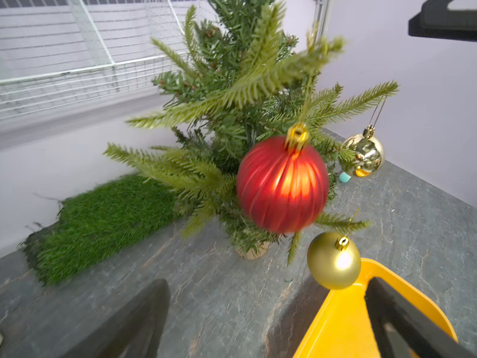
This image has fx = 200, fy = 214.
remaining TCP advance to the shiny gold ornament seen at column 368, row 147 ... 189 mm
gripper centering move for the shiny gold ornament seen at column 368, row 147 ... right: 139 mm, up: 1 mm
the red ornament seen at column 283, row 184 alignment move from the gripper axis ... right: 9 mm, up: 43 mm
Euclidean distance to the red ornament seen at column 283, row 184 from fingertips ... 48 mm
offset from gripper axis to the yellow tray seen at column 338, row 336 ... right: 123 mm, down: 275 mm
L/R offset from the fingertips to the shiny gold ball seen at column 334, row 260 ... right: 69 mm
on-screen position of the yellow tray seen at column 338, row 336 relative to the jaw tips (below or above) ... below
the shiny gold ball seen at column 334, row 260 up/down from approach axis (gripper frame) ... down: 66 mm
